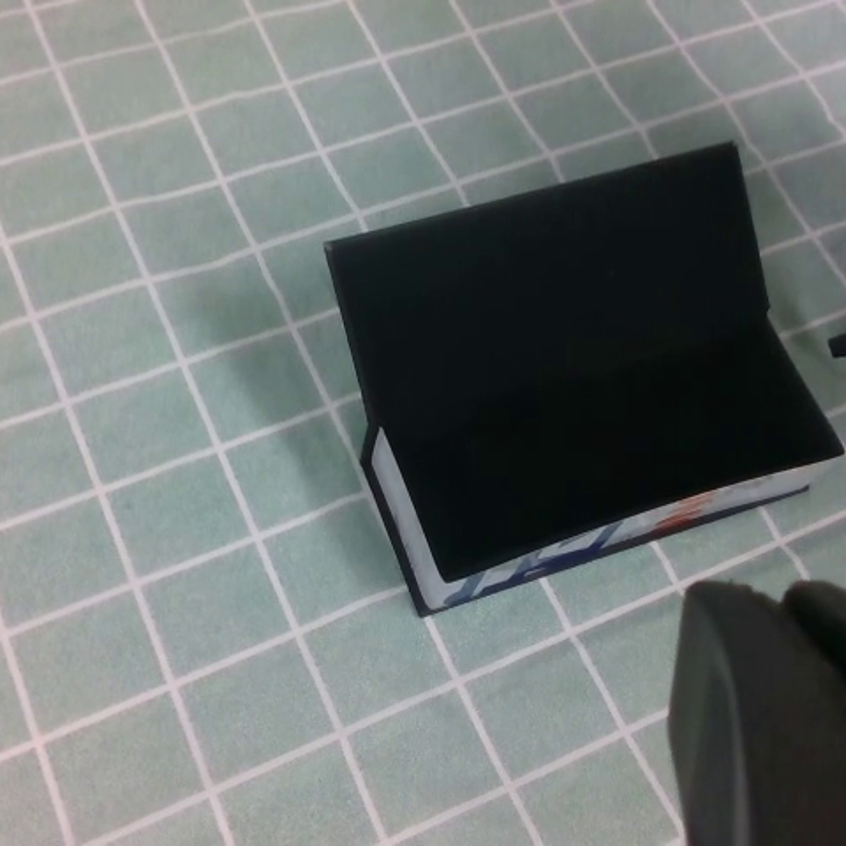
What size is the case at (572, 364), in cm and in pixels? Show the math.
Physical size ≈ 16.0 cm
Edges: (367, 432), (767, 300)
Apparent size = √((767 − 367)² + (432 − 300)²) = 421 px
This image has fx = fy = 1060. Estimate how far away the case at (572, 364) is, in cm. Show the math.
Depth = focal length × physical size ÷ apparent size = 1060 × 16.0 ÷ 421 = 40.3 cm
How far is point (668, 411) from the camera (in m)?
0.388
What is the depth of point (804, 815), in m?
0.071
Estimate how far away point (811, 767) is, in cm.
7.7
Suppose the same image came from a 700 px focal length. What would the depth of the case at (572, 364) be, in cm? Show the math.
Depth = focal length × physical size ÷ apparent size = 700 × 16.0 ÷ 421 = 26.6 cm
